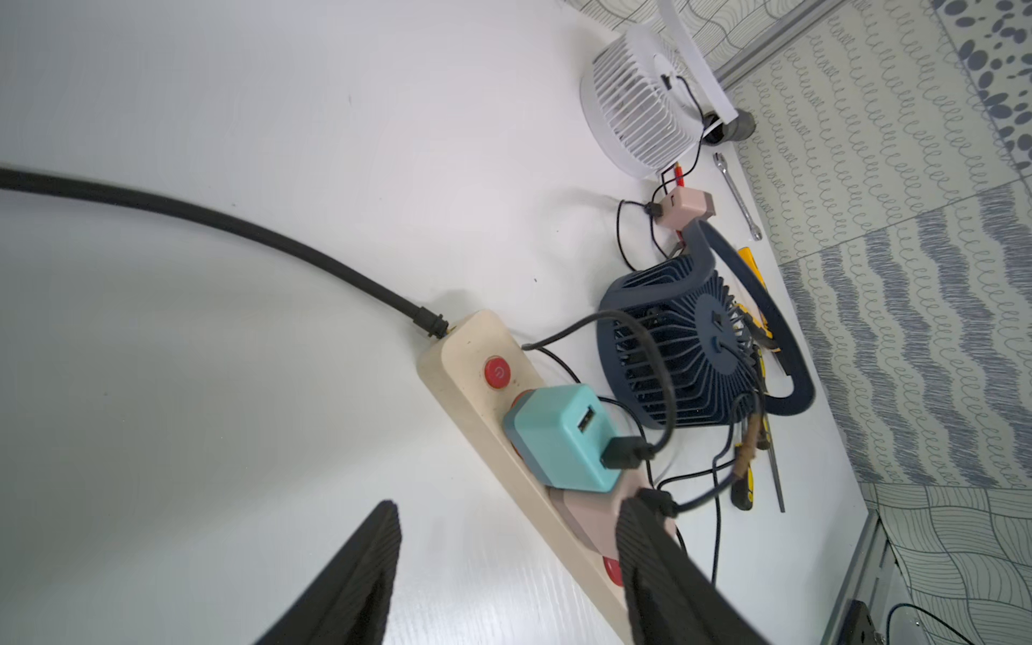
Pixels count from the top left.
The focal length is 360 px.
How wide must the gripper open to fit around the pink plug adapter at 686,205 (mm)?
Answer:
roughly 54 mm
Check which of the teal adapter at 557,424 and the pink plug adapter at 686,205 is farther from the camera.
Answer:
the pink plug adapter
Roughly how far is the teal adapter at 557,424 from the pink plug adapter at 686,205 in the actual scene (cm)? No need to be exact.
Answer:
roughly 31 cm
